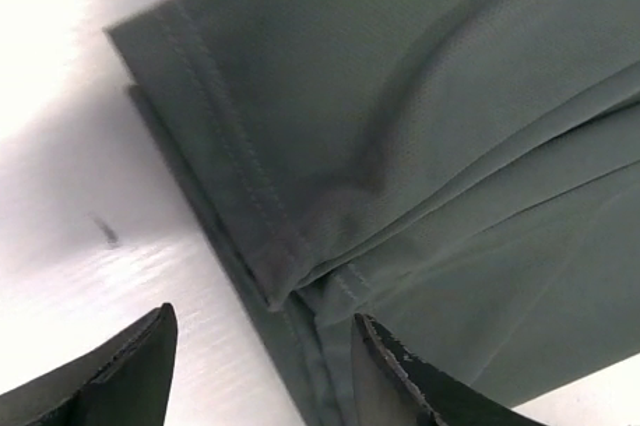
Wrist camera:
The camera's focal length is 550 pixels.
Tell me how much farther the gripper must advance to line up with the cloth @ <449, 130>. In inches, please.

2.6

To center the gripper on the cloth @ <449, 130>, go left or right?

right

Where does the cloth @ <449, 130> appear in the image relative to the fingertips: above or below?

above

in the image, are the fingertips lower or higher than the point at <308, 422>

higher

